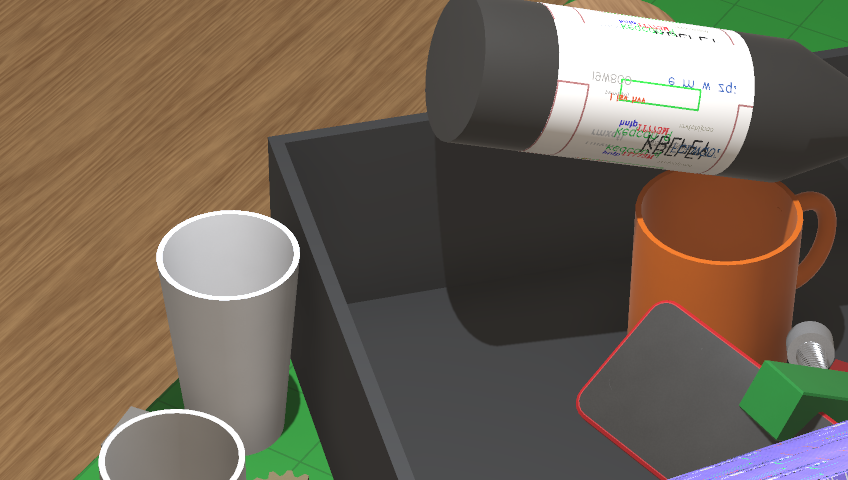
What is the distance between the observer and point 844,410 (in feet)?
4.546

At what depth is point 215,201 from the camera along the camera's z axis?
3139 millimetres

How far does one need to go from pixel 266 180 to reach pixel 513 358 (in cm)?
162.4

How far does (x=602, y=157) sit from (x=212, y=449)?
0.252 metres

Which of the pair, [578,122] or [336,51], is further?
[336,51]

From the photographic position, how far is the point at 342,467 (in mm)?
1462

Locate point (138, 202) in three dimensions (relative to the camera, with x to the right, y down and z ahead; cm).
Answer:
(-30.8, -4.1, 313.7)

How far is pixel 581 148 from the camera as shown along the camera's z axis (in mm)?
1464

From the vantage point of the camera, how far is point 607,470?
1497 mm

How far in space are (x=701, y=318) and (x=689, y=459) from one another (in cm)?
13.9

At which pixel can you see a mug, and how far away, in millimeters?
(727, 234), 1576 millimeters

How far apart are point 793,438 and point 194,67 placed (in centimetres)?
206.7

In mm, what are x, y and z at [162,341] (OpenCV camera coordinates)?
(-266, 103, 2958)

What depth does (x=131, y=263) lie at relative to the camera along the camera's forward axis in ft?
10.025

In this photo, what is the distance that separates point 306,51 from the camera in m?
3.360

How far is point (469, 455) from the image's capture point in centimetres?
150.5

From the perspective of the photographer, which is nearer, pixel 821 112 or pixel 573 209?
pixel 821 112

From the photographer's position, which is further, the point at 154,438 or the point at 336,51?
the point at 336,51
